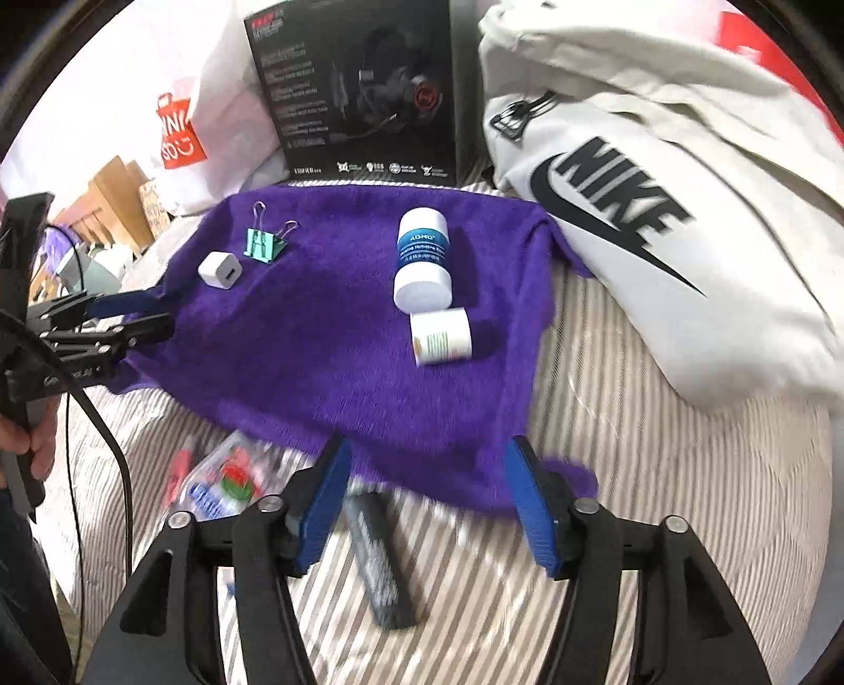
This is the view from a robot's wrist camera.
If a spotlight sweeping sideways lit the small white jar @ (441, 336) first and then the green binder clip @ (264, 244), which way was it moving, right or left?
Left
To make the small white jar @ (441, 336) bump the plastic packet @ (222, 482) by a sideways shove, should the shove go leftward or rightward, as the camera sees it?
Leftward
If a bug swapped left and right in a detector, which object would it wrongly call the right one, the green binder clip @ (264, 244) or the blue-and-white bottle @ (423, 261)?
The green binder clip
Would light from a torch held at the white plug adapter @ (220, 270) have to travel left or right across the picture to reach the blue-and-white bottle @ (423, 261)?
Right
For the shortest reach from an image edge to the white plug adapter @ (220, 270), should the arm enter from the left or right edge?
Left
